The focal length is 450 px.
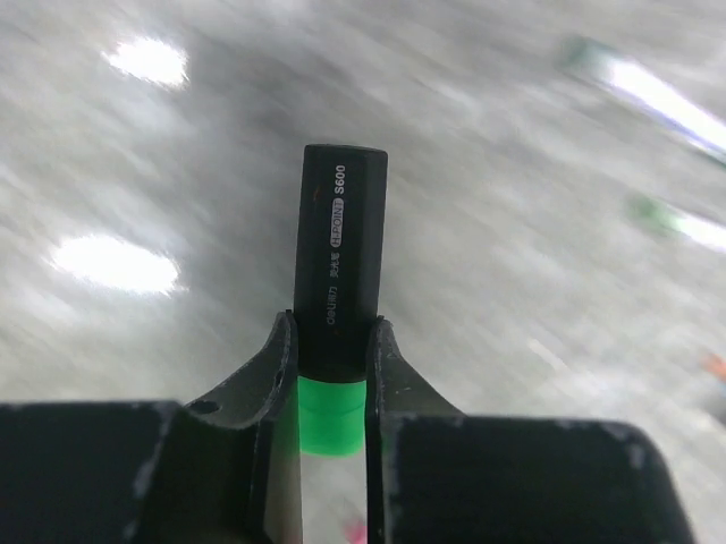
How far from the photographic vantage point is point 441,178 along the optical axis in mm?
178

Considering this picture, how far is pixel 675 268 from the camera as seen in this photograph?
0.771 feet

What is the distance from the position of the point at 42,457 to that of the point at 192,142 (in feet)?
0.439

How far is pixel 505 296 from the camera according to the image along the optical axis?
8.21 inches

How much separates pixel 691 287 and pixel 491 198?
14.5cm

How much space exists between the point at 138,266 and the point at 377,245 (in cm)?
8.9

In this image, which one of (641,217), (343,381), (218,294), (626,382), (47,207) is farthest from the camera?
(626,382)

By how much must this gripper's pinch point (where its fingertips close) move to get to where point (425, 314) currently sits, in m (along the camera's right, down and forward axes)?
(0.035, 0.000, 0.050)

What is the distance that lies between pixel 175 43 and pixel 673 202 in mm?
230

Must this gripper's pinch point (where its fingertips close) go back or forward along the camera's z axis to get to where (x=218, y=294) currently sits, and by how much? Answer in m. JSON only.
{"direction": "forward", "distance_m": 0.020}

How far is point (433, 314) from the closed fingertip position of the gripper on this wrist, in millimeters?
64

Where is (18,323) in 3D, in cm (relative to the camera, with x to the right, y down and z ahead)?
(-11.9, 1.7, 15.2)

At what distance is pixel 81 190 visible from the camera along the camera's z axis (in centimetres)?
14.4

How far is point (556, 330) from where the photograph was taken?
22.6 cm

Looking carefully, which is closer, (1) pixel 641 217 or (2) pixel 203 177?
(2) pixel 203 177

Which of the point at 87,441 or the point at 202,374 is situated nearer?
the point at 87,441

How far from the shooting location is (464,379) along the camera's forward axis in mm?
220

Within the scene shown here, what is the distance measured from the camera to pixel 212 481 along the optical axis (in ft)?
0.116

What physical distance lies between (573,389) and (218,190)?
0.212 metres

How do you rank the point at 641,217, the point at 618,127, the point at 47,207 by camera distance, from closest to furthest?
the point at 47,207, the point at 618,127, the point at 641,217

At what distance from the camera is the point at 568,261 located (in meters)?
0.212

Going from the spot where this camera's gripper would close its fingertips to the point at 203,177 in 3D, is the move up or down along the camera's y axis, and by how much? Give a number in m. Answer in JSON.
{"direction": "up", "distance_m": 0.051}

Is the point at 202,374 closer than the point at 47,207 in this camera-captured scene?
No

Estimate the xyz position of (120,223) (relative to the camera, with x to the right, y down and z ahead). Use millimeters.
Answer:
(-82, -17, 150)

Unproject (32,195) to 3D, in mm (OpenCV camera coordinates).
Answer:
(-105, -25, 140)

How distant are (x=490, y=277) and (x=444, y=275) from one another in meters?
0.024

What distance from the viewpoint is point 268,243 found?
0.167 m
